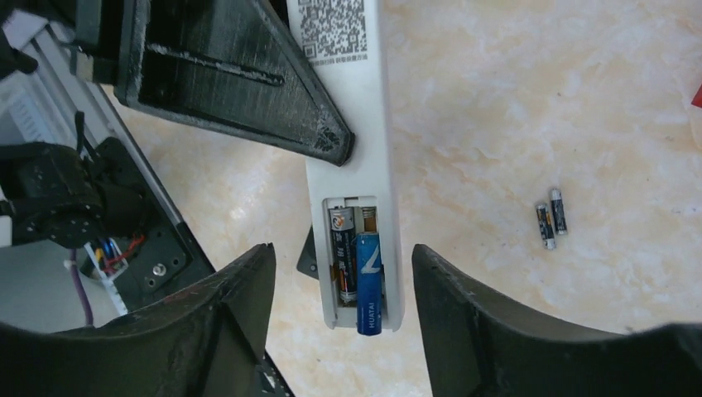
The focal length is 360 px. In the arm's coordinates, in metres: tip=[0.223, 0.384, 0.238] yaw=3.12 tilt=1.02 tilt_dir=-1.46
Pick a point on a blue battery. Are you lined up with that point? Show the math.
Blue battery: pixel (367, 239)
Spot straight below the gripper: (342, 250)
Offset right in the picture ≈ 0.011 m
Offset up in the picture ≈ 0.004 m
Picture right, in the arm's axes = (cos(yaw), sin(yaw)) = (cos(3.12), sin(3.12)) = (-1.000, 0.022)
Picture up, in the arm's axes = (-sin(yaw), cos(yaw)) = (-0.022, -1.000)
Move = offset right * picture right + offset up * picture up = 0.011 * (-1.000, 0.022) + 0.004 * (-0.022, -1.000) = (-0.011, -0.004) m
Target = tip + move = (0.223, 0.384) + (-0.011, -0.004) = (0.212, 0.380) m
Distance to move = sqrt((-0.011)^2 + (-0.004)^2) = 0.012 m
Lined up (within 0.02 m)? 0.012 < 0.02, so yes
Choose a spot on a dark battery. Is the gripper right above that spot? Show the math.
Dark battery: pixel (339, 214)
Spot straight below the gripper: (342, 250)
Offset right in the picture ≈ 0.000 m
Offset up in the picture ≈ 0.015 m
Picture right, in the arm's axes = (cos(yaw), sin(yaw)) = (cos(3.12), sin(3.12)) = (-1.000, 0.022)
Picture up, in the arm's axes = (-sin(yaw), cos(yaw)) = (-0.022, -1.000)
Move = offset right * picture right + offset up * picture up = 0.000 * (-1.000, 0.022) + 0.015 * (-0.022, -1.000) = (0.000, -0.015) m
Target = tip + move = (0.223, 0.384) + (0.000, -0.015) = (0.223, 0.369) m
Distance to move = sqrt(0.000^2 + (-0.015)^2) = 0.015 m
Lined up (within 0.02 m)? 0.015 < 0.02, so yes
